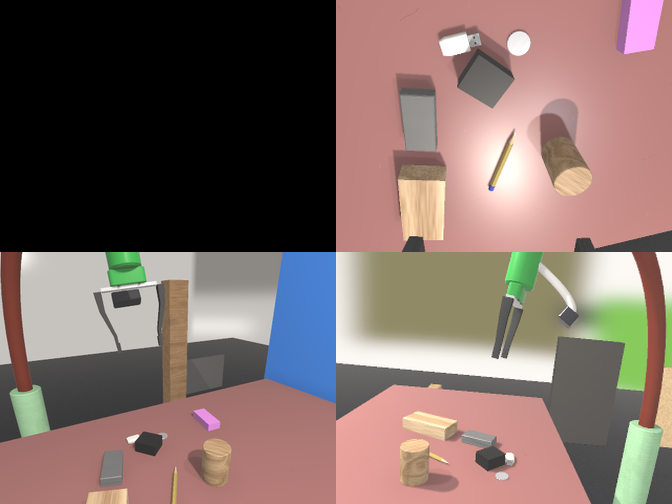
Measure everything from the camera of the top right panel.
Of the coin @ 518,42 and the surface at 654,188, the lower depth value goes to the coin @ 518,42.
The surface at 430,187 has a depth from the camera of 13.3 in.
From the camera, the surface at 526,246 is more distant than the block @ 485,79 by 7.8 in.
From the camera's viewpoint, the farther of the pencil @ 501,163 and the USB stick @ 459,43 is the pencil.
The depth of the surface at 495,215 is 16.8 in.
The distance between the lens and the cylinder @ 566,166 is 12.1 in.
